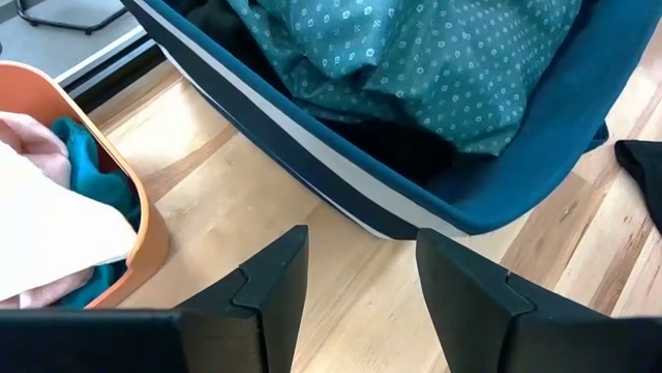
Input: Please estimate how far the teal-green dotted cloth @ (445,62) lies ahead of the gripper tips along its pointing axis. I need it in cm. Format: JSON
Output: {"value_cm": 8.8}
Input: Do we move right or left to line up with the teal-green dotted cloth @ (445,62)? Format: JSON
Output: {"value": "right"}
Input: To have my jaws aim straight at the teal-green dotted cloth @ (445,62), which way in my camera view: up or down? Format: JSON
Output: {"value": "up"}
